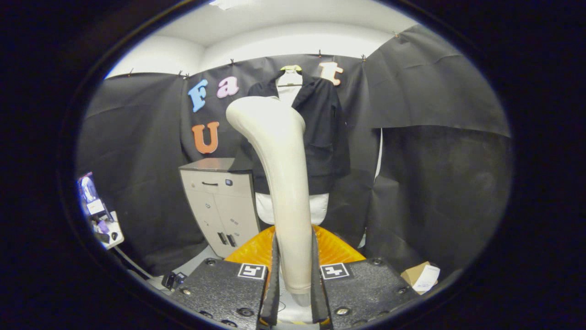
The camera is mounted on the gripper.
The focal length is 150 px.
Give me the range from the camera to the spot at pixel (316, 74).
About 94.9 cm
Give me the range from the camera to the spot at pixel (412, 189).
About 67.6 cm
Give me the range from the camera to the spot at pixel (350, 103).
About 102.1 cm
Give me the range from the camera to the spot at pixel (198, 244).
About 120.9 cm
Give me the range from the camera to the spot at pixel (350, 133).
About 108.6 cm
Give me the range from the camera to the spot at pixel (398, 223).
About 78.0 cm
From where this photo was taken, how far away is the spot at pixel (387, 85)?
About 64.6 cm
how far the spot at pixel (350, 103) from the spot at pixel (387, 85)
About 40.2 cm
